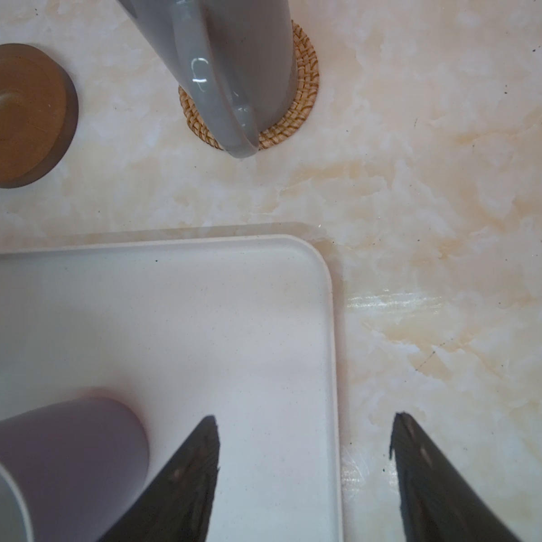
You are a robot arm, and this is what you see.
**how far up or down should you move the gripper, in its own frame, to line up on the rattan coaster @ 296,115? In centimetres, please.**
up by 7.5 cm

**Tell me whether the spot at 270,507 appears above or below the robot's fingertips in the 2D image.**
below

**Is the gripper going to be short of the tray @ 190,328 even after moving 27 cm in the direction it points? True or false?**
false

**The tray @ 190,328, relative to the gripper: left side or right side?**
left

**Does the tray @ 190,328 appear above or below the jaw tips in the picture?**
above

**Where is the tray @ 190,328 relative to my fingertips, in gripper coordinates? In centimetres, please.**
left by 7.7 cm; down by 4.9 cm; forward by 10.9 cm

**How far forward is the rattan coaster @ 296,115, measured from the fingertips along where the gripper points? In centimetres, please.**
17.8 cm

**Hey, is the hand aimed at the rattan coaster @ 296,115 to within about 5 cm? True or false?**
false

